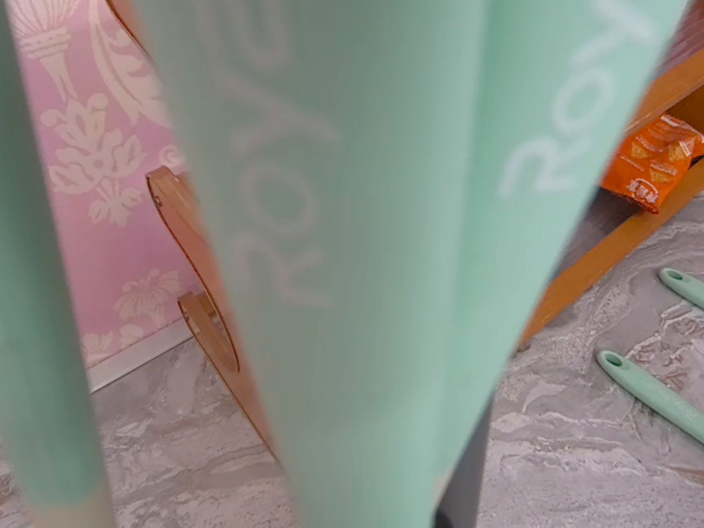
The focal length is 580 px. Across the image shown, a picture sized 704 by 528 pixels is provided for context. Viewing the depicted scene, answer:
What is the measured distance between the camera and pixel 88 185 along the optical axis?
386mm

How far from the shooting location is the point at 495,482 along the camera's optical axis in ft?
1.239

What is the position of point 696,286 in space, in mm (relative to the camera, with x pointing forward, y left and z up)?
(451, -274, -16)

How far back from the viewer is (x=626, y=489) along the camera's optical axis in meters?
0.368

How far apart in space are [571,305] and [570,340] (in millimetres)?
33

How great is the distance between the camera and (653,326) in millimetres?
444

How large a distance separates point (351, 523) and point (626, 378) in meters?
0.401

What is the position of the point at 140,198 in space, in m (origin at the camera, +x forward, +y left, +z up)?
(0.414, 0.146, 0.045)

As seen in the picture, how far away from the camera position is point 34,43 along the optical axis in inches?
12.65

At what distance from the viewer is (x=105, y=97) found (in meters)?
0.359

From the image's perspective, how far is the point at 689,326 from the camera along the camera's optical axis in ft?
1.447

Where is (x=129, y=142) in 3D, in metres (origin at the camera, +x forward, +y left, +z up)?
(0.385, 0.144, 0.076)

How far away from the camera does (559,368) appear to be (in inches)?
16.77

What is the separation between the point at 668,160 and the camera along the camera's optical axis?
50.1 cm
